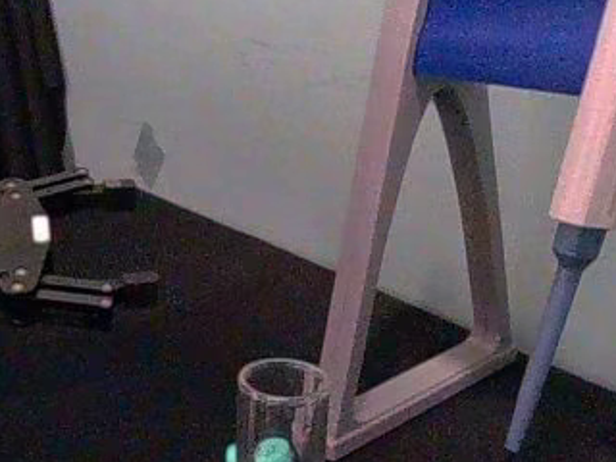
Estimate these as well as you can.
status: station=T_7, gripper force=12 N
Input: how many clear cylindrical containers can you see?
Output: There is one clear cylindrical container.
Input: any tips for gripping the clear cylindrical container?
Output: Grip gently, keep it upright
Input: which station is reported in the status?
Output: T_7
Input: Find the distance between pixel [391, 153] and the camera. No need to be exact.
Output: 38 cm
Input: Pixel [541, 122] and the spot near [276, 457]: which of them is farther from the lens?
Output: pixel [541, 122]
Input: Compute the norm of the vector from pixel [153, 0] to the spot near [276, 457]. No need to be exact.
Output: 70 cm
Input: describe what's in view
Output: A pale A-shaped stand with a blue part sits on a dark surface, with a clear container, a pipette-like tool and a dark two-fingered gripper nearby.
